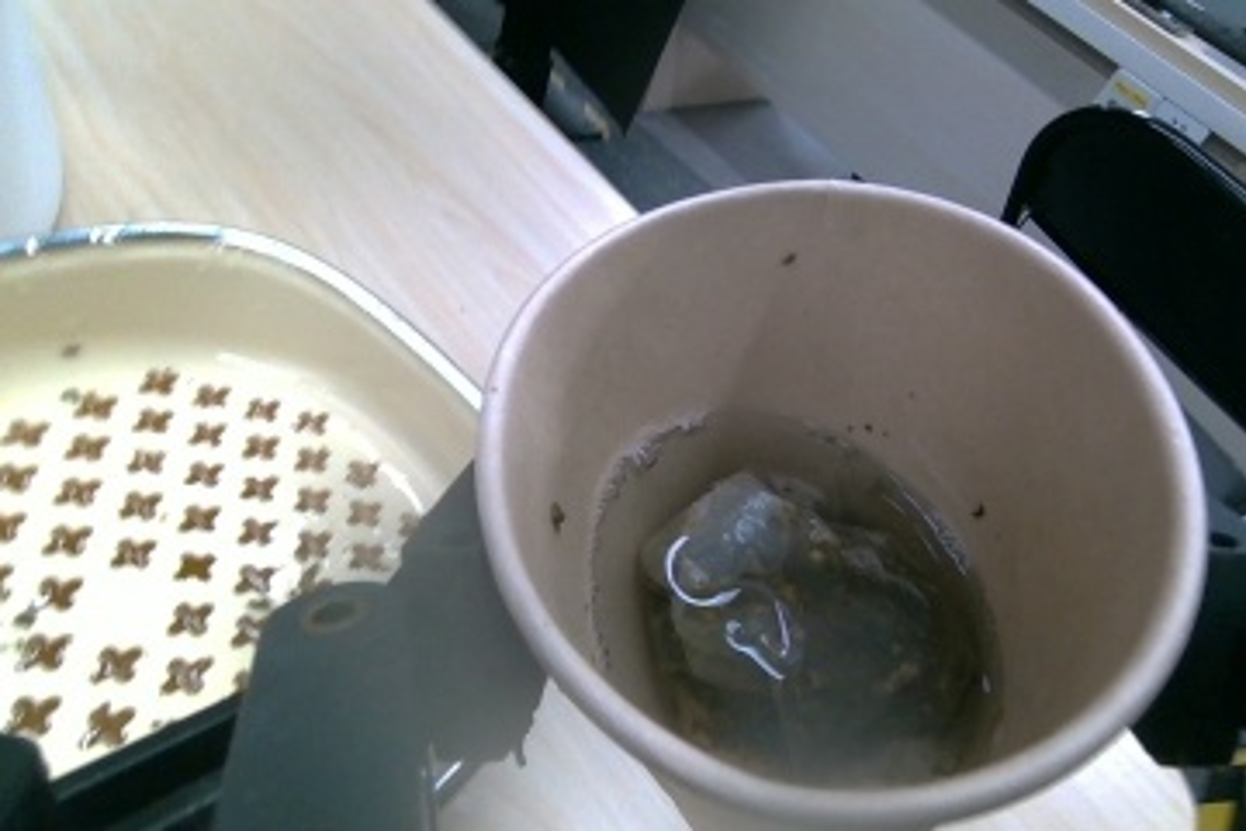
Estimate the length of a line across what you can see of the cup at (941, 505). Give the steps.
Actual span: about 6.6 cm
Endpoints: (482, 505), (1199, 505)
Apparent span = 1199 - 482 = 717 px
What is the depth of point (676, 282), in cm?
9.8
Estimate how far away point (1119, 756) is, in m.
0.339
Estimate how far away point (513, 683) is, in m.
0.075
